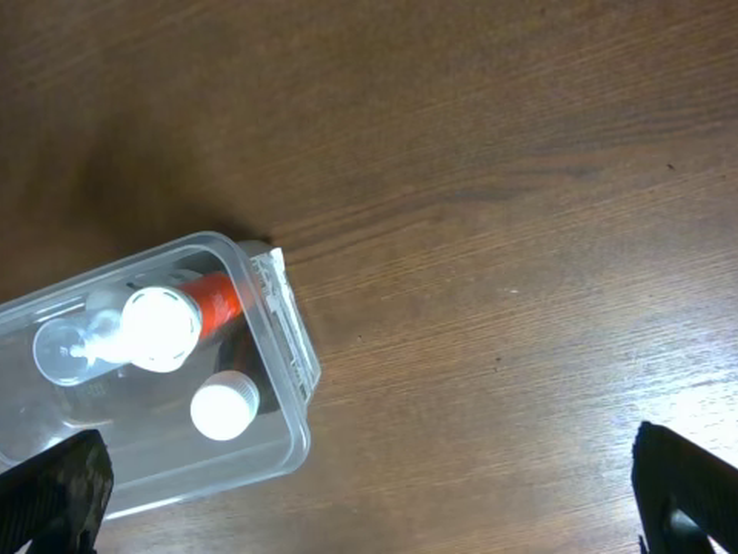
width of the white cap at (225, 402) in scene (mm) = 35
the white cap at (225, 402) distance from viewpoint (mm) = 242
